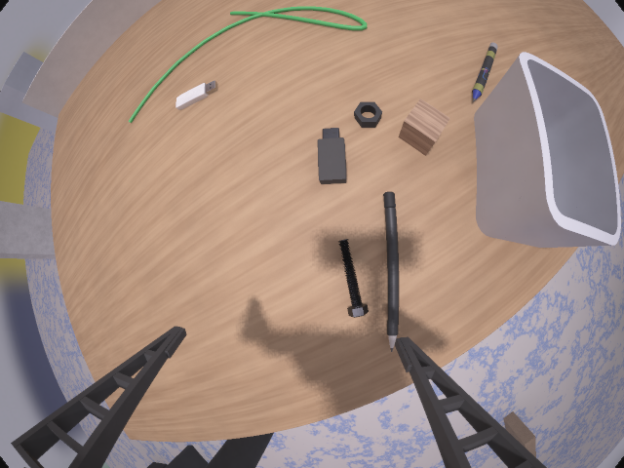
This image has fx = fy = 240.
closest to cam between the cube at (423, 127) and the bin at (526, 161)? the bin
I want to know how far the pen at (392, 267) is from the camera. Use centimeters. ~15.6 cm
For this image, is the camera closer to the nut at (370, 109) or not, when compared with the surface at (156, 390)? yes
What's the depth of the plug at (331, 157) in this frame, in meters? ~0.164 m
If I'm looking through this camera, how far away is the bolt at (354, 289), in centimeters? ~15.9 cm
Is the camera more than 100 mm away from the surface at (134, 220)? yes
